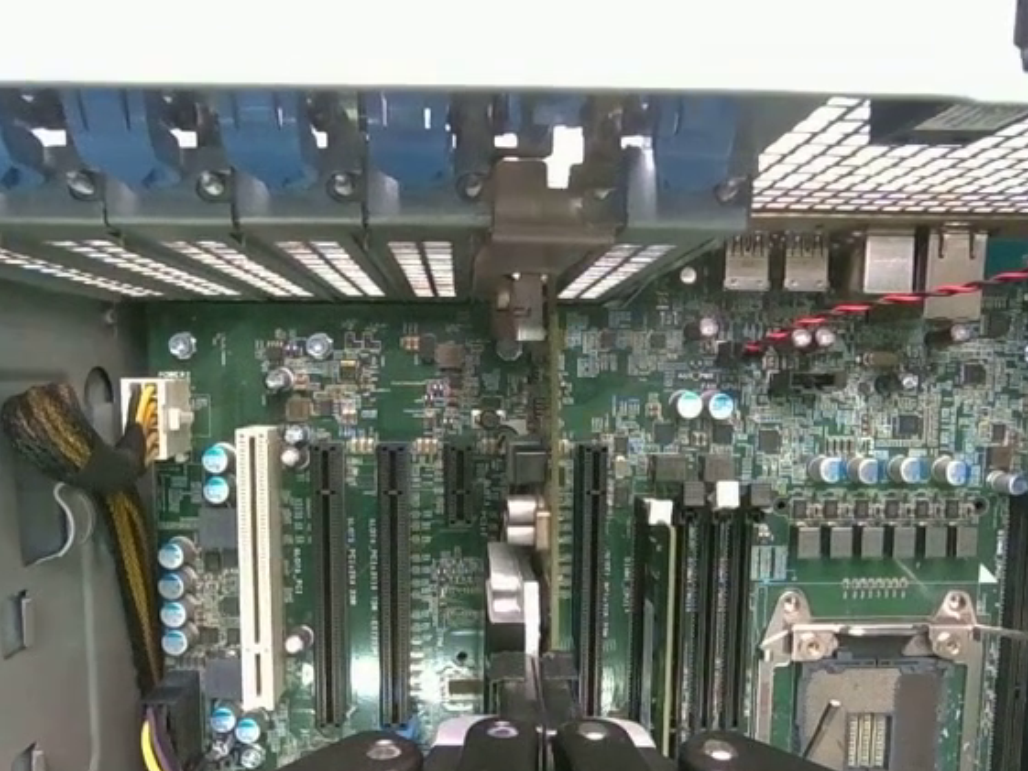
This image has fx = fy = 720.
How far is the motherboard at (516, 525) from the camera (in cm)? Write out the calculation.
True size ~ 27.6 cm
Edge pixels: (157, 512), (1006, 544)
Apparent size = sqrt((1006 - 157)**2 + (544 - 512)**2) = 850 px
Depth = focal length * true size / apparent size = 720 * 27.6 / 850 = 23.4 cm
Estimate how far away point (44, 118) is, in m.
0.104
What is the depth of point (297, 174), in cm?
10.6
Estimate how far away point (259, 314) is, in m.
0.222
